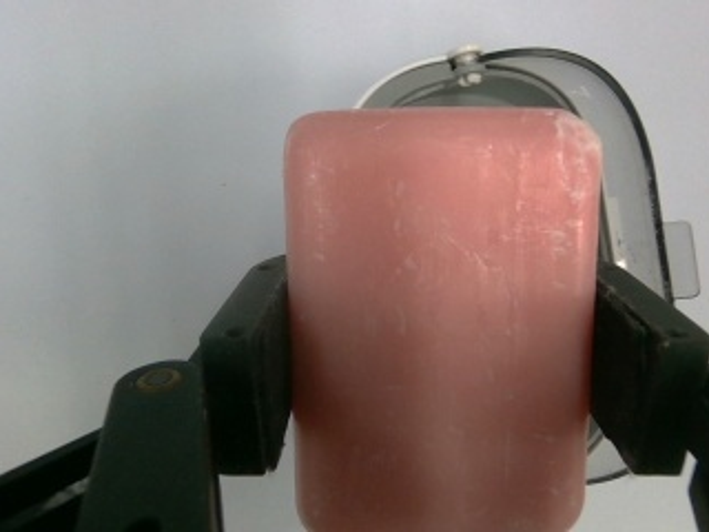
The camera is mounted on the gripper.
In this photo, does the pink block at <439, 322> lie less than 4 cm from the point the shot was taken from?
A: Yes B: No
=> B: No
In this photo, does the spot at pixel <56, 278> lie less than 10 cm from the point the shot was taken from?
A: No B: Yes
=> A: No
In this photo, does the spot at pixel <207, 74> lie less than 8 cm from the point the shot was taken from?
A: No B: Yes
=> A: No
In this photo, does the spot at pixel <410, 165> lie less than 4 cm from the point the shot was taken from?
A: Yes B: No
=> B: No
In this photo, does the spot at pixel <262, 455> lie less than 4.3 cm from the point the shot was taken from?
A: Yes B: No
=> B: No
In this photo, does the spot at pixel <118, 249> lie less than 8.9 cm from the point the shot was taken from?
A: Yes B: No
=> B: No
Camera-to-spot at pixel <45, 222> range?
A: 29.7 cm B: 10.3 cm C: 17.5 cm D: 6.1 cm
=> C: 17.5 cm
